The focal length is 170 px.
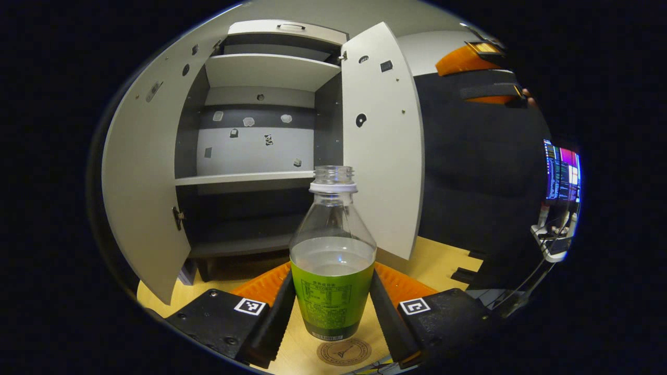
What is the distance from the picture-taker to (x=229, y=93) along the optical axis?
475mm

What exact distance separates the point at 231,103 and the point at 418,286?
30.64 inches

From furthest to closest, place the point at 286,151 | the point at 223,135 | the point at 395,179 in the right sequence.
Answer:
the point at 286,151
the point at 223,135
the point at 395,179

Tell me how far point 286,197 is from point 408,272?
0.523 m

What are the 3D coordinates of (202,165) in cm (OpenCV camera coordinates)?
(-49.4, -10.6, 48.5)

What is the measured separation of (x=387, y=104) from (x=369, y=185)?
0.214 metres

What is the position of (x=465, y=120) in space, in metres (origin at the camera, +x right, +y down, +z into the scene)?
(0.942, -0.558, 0.797)

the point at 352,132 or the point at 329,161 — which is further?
the point at 329,161

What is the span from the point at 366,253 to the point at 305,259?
0.041 metres

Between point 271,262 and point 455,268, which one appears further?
point 271,262

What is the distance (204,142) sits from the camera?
0.473m

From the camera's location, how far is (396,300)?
0.245 feet

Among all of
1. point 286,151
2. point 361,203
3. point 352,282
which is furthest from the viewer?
point 286,151

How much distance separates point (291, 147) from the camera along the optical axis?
2.185 ft

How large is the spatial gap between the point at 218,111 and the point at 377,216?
703mm

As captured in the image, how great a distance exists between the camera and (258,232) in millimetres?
447

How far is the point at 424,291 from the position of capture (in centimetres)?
7.7

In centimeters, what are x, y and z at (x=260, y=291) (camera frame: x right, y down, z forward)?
(-4.8, 7.7, 8.4)

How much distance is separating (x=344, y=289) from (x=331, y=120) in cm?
57.8

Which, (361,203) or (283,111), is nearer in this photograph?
(361,203)

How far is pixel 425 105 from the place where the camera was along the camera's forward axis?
825 mm

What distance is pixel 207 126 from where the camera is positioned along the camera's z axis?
463 millimetres

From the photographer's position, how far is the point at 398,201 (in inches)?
12.14
